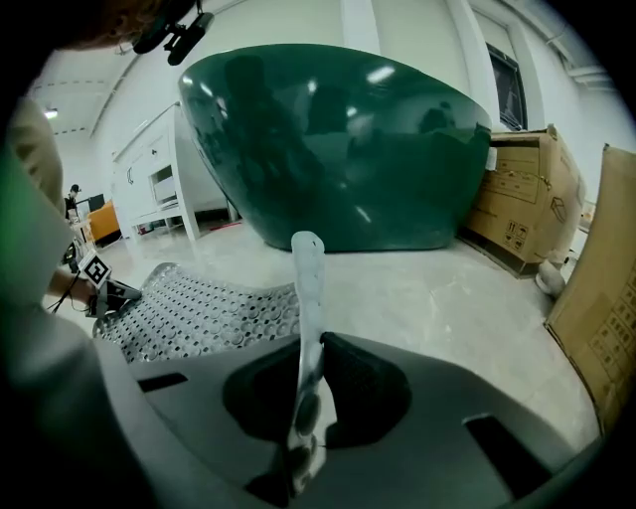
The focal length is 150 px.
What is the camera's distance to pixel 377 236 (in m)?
0.45

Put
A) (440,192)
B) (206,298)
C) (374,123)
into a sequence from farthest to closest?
1. (440,192)
2. (206,298)
3. (374,123)

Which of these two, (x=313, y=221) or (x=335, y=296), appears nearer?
(x=335, y=296)

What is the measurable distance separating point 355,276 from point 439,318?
0.22m

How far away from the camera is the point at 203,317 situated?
9.60 inches

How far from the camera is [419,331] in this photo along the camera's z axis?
0.757ft

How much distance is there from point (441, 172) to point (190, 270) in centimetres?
80.6

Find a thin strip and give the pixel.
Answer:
[307,299]

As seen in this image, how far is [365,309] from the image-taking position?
0.938 feet

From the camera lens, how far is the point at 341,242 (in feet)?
1.53

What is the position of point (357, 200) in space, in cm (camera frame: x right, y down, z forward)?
(9.5, -14.9, 37.1)

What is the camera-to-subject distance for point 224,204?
1014mm

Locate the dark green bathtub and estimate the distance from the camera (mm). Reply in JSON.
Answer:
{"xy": [328, 149], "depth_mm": 284}

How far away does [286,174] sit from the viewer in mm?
332

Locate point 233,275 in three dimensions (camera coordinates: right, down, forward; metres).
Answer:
(-0.247, 0.051, 0.387)

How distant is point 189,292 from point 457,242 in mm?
1035

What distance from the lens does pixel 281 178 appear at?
1.117 feet

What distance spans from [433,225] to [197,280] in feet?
2.43
